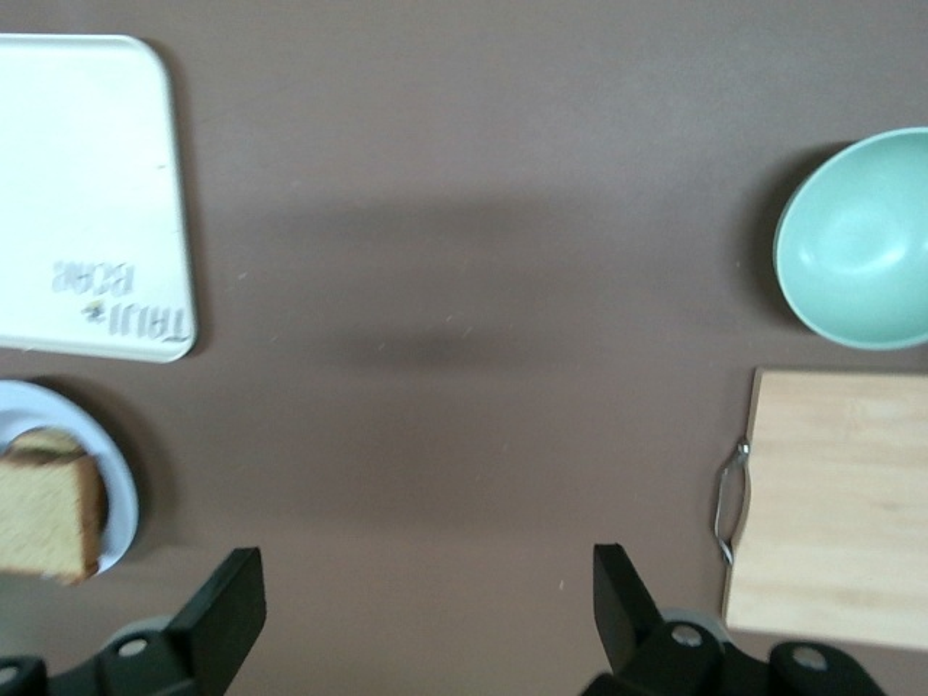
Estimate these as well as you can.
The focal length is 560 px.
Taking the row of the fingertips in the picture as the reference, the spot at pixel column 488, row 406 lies above it.
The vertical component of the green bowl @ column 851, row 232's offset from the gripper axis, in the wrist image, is 4 in up.
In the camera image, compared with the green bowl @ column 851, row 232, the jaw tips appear lower.
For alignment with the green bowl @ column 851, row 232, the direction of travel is right.
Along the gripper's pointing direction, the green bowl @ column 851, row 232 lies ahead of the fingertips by 9 in.
